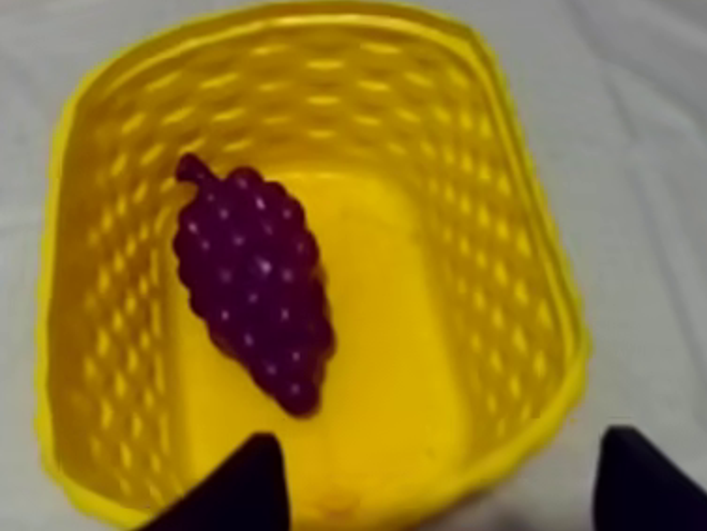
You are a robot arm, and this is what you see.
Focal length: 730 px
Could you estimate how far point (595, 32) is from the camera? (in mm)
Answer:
434 millimeters
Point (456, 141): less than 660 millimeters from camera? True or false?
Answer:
True
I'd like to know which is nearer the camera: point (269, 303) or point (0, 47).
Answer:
Point (269, 303)
